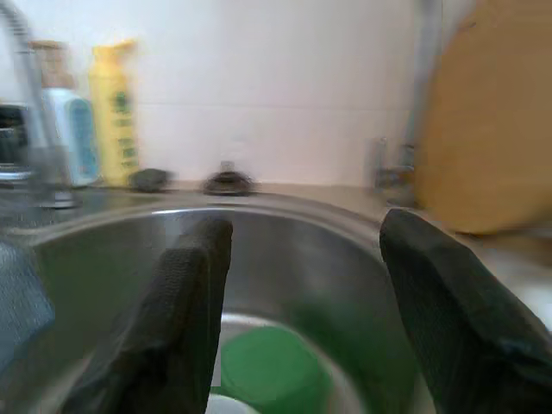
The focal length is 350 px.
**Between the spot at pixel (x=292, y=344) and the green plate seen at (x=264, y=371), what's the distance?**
52 millimeters

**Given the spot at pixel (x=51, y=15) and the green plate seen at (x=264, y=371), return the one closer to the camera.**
the green plate seen at (x=264, y=371)

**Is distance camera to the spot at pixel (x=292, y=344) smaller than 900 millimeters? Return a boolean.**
true

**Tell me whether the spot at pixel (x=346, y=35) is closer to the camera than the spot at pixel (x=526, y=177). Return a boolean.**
false

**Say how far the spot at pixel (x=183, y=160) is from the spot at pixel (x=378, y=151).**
294 millimeters

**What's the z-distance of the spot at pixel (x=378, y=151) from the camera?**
517 millimeters

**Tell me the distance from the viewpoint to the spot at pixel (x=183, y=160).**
533 millimeters

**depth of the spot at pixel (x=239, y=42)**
476 millimeters

